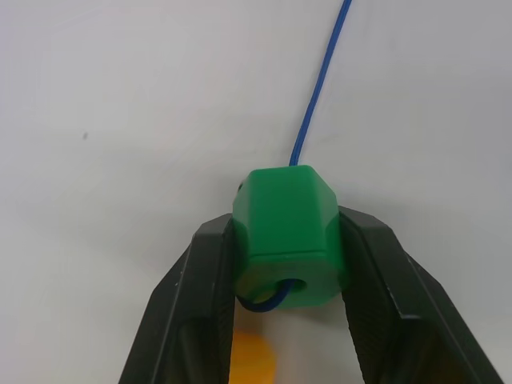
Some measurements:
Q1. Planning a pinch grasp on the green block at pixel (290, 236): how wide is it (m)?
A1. 0.027 m

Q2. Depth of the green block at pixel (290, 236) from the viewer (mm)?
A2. 76 mm

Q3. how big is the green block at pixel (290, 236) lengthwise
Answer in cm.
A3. 4.1 cm

